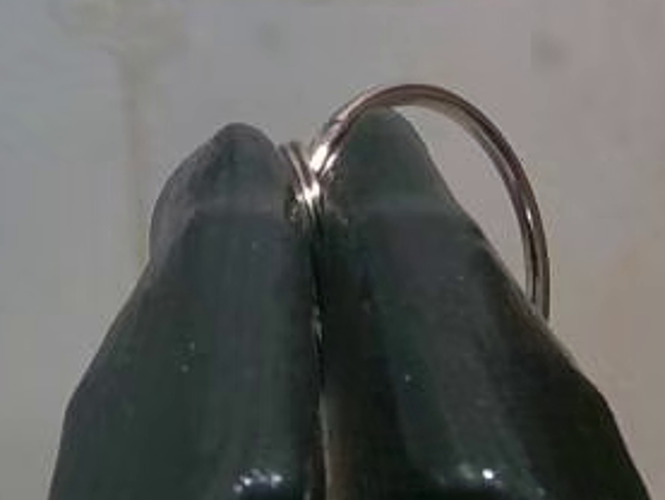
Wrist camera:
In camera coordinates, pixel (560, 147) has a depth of 467 millimetres.
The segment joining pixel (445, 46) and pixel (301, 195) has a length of 362 millimetres.
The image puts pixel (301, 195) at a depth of 87 millimetres.
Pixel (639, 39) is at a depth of 444 millimetres.
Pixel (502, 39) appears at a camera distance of 437 millimetres.
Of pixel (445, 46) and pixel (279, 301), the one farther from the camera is pixel (445, 46).
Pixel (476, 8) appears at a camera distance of 428 millimetres.
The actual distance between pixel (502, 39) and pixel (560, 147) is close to 62 millimetres.
